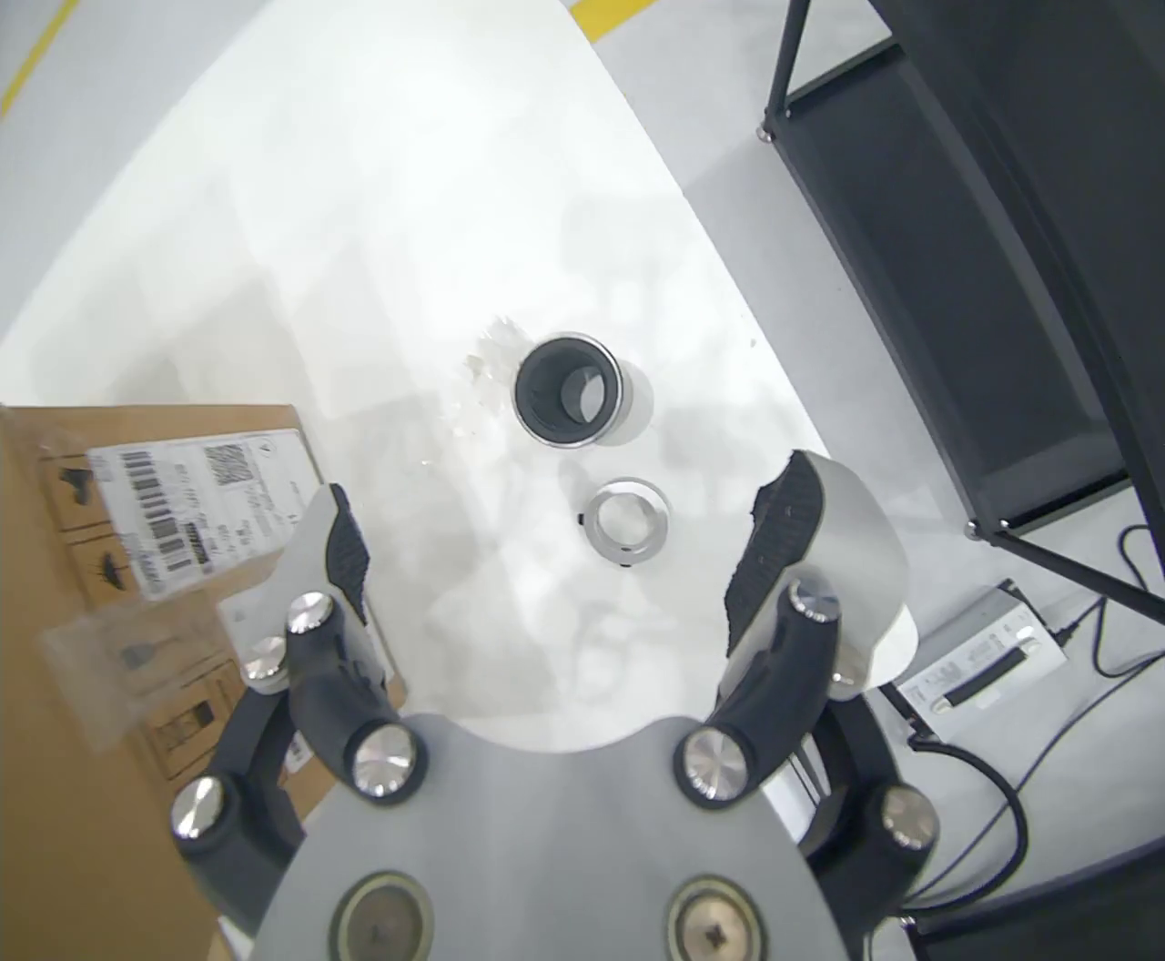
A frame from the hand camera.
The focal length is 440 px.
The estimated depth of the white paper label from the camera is 21.5 centimetres.
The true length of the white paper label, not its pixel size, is 12.1 centimetres.
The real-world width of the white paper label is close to 7.4 centimetres.
